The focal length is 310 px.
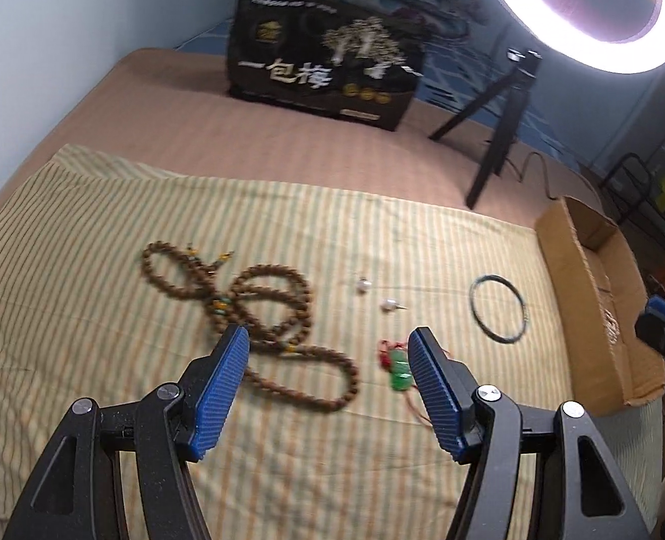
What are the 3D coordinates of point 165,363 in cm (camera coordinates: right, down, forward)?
(-10.6, 6.1, 17.1)

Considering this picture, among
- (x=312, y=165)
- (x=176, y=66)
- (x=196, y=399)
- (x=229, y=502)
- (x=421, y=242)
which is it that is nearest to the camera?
(x=196, y=399)

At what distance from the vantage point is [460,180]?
35.7 cm

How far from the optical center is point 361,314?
0.739 feet

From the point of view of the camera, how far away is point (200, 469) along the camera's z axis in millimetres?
146

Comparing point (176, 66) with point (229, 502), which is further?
point (176, 66)

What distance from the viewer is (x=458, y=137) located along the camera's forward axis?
41.9 centimetres

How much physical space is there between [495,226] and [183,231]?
1.033 ft

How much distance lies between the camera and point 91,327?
0.17m

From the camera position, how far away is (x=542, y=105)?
129.5cm

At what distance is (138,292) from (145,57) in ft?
1.37

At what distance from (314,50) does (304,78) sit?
3.7 centimetres

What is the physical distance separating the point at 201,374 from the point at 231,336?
0.02m

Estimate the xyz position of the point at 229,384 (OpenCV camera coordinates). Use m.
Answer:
(-0.032, 0.036, 0.089)

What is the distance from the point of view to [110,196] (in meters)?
0.22

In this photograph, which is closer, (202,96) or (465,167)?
(202,96)

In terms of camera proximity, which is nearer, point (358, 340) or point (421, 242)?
point (358, 340)

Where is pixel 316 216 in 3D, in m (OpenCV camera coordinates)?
(-0.013, -0.045, 0.261)

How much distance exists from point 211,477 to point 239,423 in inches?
1.61

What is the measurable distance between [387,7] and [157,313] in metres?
1.05

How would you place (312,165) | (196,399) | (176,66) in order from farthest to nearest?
(176,66) → (312,165) → (196,399)

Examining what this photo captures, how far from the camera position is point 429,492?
16.4 cm

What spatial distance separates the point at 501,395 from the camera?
73 mm
